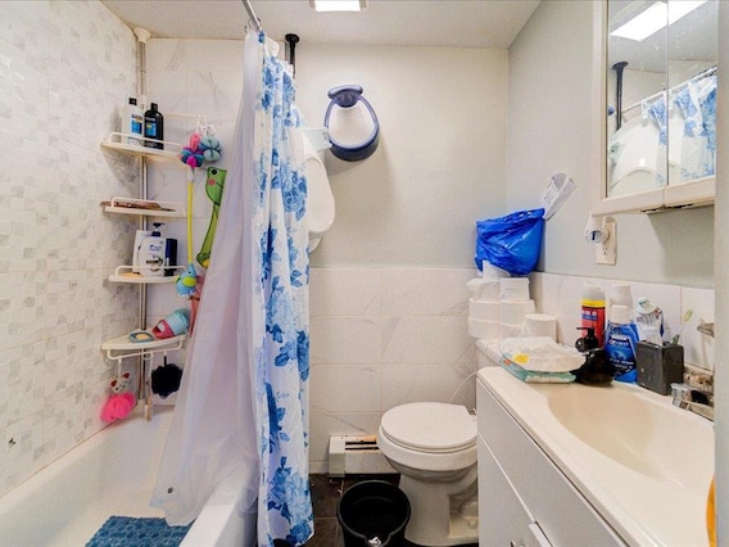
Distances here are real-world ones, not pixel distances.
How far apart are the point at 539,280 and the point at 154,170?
75.8 inches

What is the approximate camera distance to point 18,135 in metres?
1.08

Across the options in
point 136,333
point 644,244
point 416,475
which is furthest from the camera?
point 136,333

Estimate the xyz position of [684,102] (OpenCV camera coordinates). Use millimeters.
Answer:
(672, -360, 702)

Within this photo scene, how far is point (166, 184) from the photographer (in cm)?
169

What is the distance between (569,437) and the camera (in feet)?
1.91

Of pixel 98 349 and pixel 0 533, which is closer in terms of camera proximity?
pixel 0 533

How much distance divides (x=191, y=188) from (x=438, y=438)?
5.22ft

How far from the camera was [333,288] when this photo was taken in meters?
1.73

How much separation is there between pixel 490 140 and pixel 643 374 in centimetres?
137

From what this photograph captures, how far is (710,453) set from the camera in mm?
580

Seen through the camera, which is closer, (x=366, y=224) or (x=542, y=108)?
(x=542, y=108)

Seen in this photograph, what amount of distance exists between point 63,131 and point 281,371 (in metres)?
1.23

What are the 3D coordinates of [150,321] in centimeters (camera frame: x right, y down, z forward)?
(-109, 25, 169)

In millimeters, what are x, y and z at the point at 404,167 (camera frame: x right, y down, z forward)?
(212, -558, 1754)

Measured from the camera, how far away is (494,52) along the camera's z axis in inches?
69.2

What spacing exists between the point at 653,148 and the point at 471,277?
1.03m

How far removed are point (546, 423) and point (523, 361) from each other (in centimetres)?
22

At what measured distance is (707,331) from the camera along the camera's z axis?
63 cm

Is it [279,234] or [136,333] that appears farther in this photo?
[136,333]

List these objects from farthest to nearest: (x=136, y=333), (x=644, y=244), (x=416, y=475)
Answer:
1. (x=136, y=333)
2. (x=416, y=475)
3. (x=644, y=244)

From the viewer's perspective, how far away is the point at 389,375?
1.73 m

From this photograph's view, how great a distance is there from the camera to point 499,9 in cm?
148
